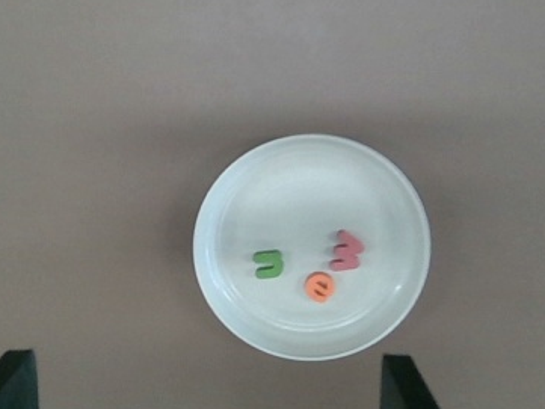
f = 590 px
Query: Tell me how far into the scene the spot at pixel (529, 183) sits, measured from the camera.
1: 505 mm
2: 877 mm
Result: 1
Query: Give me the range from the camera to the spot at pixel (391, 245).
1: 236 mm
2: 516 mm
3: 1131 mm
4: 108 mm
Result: 2
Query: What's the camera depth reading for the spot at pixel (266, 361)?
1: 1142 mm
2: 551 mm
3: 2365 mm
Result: 2
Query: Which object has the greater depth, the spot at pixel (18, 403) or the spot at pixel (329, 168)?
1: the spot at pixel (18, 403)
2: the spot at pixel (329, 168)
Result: 2
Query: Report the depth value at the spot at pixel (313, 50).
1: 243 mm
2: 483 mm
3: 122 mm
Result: 2
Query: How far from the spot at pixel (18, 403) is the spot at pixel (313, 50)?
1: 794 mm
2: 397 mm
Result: 2
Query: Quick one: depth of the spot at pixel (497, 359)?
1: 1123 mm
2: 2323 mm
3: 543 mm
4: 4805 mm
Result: 3
